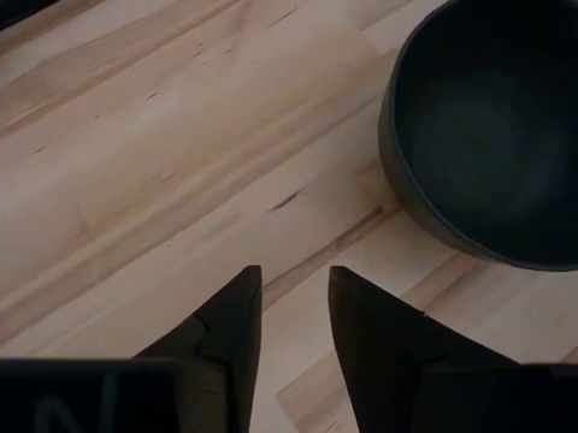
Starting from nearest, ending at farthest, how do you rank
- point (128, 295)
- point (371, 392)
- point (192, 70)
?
point (371, 392), point (128, 295), point (192, 70)

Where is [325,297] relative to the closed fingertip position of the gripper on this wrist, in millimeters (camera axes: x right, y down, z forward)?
(19, 30, 131)

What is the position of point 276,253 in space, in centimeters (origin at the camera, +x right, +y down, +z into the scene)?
(-0.8, 2.3, 24.2)

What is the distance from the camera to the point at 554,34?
226mm

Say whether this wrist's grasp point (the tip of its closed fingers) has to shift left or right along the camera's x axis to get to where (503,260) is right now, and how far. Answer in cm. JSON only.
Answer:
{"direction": "right", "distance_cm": 9.5}

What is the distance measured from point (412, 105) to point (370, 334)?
200 millimetres

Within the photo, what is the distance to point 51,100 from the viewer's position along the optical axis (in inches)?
9.43

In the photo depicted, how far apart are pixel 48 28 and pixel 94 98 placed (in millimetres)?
59

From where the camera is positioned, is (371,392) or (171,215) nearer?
(371,392)

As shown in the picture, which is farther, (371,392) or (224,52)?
(224,52)

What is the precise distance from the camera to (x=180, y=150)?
0.24 m

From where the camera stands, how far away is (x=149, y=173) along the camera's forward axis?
0.24 meters

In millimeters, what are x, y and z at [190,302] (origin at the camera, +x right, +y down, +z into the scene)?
(-59, 52, 229)

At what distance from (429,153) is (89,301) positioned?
0.23m

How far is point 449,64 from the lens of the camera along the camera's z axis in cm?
23.9

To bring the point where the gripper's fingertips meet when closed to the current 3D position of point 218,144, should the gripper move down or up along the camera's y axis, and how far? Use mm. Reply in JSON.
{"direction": "up", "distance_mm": 66}

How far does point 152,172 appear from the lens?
0.24 m

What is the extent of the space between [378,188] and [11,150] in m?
0.23

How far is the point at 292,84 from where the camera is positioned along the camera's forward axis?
0.868 feet

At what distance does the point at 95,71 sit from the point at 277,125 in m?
0.12

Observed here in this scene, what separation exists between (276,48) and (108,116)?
4.75 inches

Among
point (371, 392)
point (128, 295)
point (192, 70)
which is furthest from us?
point (192, 70)

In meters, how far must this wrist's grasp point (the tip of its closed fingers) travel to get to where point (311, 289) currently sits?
0.13

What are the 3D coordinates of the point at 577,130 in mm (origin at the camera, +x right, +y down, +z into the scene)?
(167, -50, 236)

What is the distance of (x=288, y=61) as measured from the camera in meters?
0.27

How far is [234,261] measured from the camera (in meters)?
0.24
